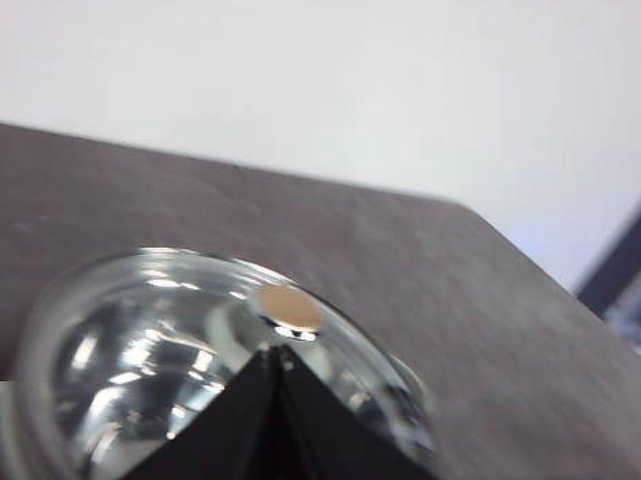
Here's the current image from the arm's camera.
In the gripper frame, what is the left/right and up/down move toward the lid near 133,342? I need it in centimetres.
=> 9.0 centimetres to the left / 13.1 centimetres down
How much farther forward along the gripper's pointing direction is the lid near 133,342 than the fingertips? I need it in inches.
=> 9.4 inches
